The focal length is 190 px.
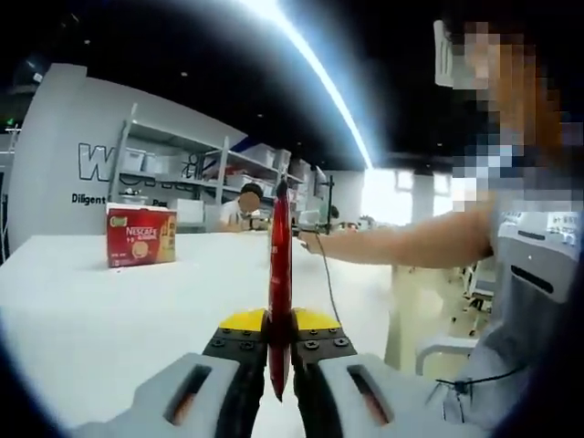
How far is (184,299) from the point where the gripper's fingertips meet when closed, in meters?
0.314

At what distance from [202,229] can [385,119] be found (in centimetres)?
343.1

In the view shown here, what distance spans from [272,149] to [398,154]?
3090 mm

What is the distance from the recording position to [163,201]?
241.6 centimetres

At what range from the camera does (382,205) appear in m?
4.521

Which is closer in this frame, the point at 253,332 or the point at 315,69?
the point at 253,332

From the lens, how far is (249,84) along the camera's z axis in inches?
84.90

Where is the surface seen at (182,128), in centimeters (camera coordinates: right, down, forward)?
(-163.8, -148.8, 249.1)

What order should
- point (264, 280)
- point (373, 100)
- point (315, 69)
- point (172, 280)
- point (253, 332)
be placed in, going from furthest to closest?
point (373, 100) → point (315, 69) → point (264, 280) → point (172, 280) → point (253, 332)

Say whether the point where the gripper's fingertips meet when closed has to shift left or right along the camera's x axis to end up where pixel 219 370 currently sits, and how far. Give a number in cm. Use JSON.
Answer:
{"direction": "left", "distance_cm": 1.9}

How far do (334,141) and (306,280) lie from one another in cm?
410.4

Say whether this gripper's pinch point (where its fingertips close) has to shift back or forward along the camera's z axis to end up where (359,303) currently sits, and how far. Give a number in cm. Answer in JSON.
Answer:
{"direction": "forward", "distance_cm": 28.1}

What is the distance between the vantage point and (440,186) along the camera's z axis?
3.692 m

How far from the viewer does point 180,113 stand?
7.774ft

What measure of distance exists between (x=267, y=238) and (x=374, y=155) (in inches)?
163.17

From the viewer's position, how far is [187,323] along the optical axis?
0.257 metres

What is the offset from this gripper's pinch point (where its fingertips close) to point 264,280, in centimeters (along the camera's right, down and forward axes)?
(-5.9, 11.5, 40.1)

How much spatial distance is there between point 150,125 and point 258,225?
1.732 meters

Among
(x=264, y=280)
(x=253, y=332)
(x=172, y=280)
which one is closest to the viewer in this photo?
(x=253, y=332)

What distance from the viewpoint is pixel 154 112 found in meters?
1.985

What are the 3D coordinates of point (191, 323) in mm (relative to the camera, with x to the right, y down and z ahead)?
(-157, 168, 260)

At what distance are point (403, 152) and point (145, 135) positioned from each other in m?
5.050

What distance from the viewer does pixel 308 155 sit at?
16.348ft

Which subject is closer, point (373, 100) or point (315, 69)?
point (315, 69)

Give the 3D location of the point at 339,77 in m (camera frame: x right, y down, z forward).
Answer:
(0.684, -1.832, 1.866)

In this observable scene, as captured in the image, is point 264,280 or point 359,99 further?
point 359,99

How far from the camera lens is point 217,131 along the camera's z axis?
3.127m
